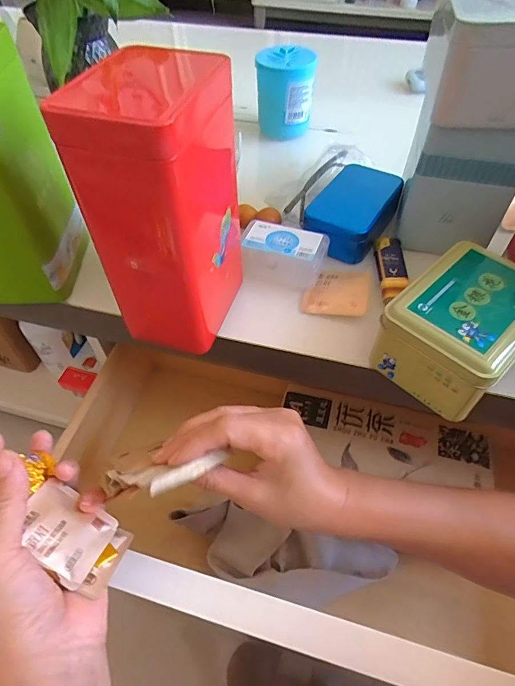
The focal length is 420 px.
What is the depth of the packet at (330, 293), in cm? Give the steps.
Edge pixels: (303, 293), (369, 297)
Physical size ≈ 5.8 cm
Size in the image = √((369 - 303)² + (297 - 293)²) = 66 px
Distance = focal length × physical size / size in the image = 420 × 5.8 / 66 = 36.9 cm
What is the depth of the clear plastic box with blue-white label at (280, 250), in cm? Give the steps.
Edge pixels: (241, 237), (326, 256)
Physical size ≈ 7.9 cm
Size in the image = √((326 - 241)² + (256 - 237)²) = 87 px
Distance = focal length × physical size / size in the image = 420 × 7.9 / 87 = 38.1 cm
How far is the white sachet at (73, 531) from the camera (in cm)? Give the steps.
Edge pixels: (28, 498), (103, 551)
Physical size ≈ 5.6 cm
Size in the image = √((103 - 28)² + (551 - 498)²) = 92 px
Distance = focal length × physical size / size in the image = 420 × 5.6 / 92 = 25.6 cm
